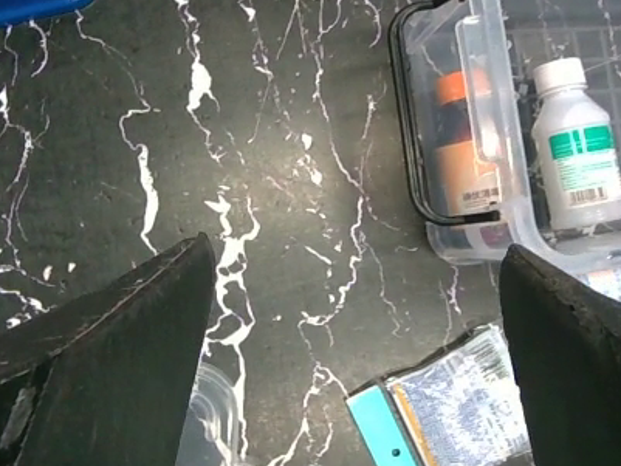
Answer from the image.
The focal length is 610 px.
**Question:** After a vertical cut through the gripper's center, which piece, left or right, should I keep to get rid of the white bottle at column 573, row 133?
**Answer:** left

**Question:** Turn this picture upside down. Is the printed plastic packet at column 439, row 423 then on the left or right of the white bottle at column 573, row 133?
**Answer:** right

